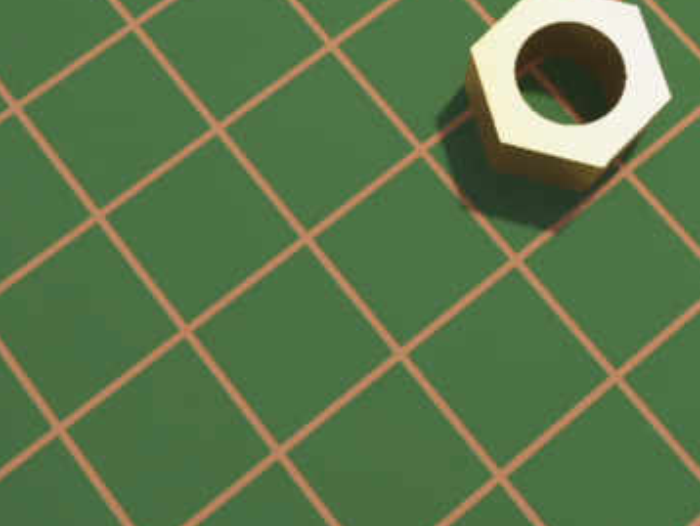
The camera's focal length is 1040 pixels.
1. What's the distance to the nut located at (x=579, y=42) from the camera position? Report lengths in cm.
23.6 centimetres
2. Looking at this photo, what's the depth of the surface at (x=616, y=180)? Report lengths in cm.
24.0 centimetres
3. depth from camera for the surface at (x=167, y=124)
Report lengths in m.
0.245 metres
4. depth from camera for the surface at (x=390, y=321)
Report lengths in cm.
23.4 centimetres
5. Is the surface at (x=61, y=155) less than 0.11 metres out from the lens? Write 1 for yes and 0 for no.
0
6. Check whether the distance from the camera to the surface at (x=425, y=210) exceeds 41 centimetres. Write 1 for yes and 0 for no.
0
